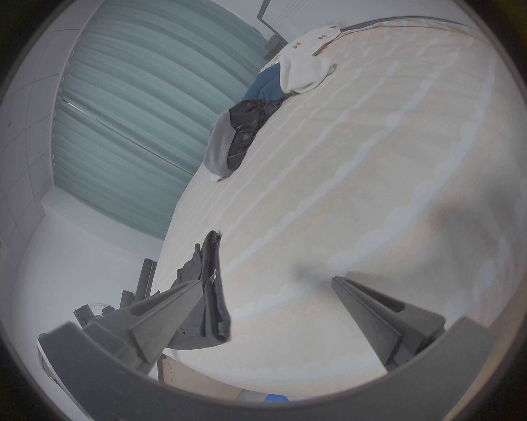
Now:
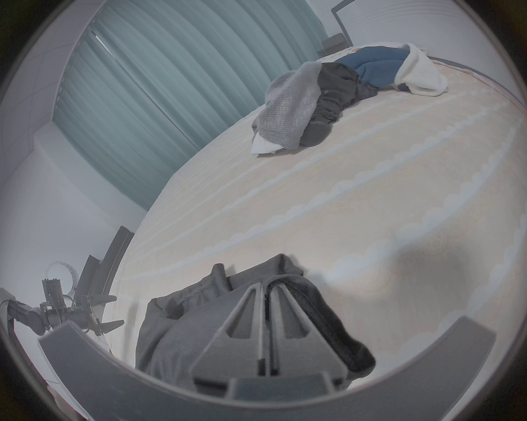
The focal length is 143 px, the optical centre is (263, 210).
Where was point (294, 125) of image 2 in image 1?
[220, 164]
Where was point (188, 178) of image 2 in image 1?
[187, 204]
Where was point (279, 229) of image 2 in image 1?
[216, 222]
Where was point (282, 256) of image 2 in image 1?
[211, 231]
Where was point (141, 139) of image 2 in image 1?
[142, 180]
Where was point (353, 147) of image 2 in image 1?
[247, 167]
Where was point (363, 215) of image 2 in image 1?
[238, 206]
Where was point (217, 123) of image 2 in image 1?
[200, 149]
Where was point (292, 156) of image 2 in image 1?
[227, 179]
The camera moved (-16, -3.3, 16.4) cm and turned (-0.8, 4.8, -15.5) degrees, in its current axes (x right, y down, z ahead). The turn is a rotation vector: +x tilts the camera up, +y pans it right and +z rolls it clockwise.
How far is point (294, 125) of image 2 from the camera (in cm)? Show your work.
Same point in image 1: (220, 164)
Lens distortion: too large to triangulate
Depth by eye ≈ 20.0 cm
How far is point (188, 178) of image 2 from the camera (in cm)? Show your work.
Same point in image 1: (187, 204)
Lens distortion: too large to triangulate
Depth by eye ≈ 63.3 cm
